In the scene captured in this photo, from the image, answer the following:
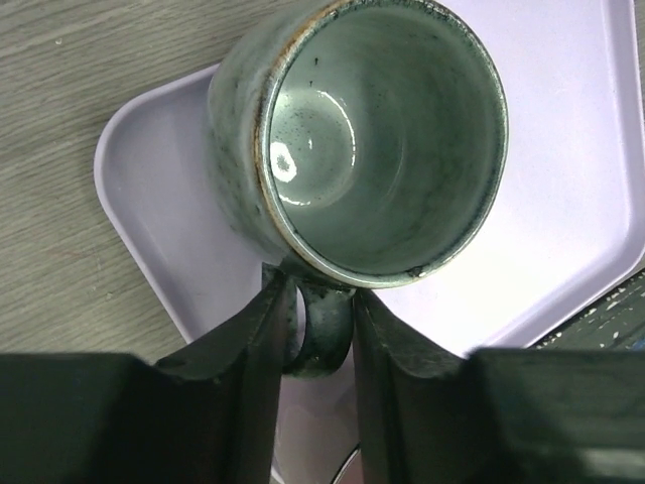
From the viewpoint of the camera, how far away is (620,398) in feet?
0.11

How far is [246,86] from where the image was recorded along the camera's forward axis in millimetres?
103

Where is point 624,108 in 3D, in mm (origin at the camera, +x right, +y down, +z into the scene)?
(199, -89, 258)

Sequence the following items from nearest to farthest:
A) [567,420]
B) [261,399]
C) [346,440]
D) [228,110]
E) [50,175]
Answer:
1. [567,420]
2. [261,399]
3. [228,110]
4. [346,440]
5. [50,175]

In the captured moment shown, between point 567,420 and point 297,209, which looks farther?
point 297,209

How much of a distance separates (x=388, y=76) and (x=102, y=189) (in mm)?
115

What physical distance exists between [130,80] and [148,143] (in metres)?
0.03

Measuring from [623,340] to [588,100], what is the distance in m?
0.20

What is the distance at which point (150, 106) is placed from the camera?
15.3 cm

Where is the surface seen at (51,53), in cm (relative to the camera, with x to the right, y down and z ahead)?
(-10.1, -7.1, 14.6)

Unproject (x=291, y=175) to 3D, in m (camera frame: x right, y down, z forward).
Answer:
(-0.013, -0.029, 0.170)

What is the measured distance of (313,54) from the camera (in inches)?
5.54

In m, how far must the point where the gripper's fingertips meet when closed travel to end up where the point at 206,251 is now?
0.06

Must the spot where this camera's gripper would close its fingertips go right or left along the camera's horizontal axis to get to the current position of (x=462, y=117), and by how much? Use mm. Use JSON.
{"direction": "right", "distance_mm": 49}

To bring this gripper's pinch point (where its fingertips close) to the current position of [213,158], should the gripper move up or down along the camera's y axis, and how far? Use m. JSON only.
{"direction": "up", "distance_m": 0.043}

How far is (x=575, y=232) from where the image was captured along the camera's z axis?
27.1cm

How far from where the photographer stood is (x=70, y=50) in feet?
0.48

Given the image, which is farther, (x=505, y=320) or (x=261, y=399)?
(x=505, y=320)

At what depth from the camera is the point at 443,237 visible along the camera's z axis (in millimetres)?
132

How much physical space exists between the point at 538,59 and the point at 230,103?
0.21 metres

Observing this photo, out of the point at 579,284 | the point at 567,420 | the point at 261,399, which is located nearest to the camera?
the point at 567,420

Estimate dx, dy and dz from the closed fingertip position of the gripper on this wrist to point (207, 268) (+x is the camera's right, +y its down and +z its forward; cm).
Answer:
(-5.1, -0.6, 3.2)

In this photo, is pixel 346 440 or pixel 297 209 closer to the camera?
pixel 346 440

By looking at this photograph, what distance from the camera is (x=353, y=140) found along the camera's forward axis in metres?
0.17

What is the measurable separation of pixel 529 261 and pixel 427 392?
24.7 centimetres

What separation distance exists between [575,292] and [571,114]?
0.407ft

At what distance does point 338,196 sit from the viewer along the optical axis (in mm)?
177
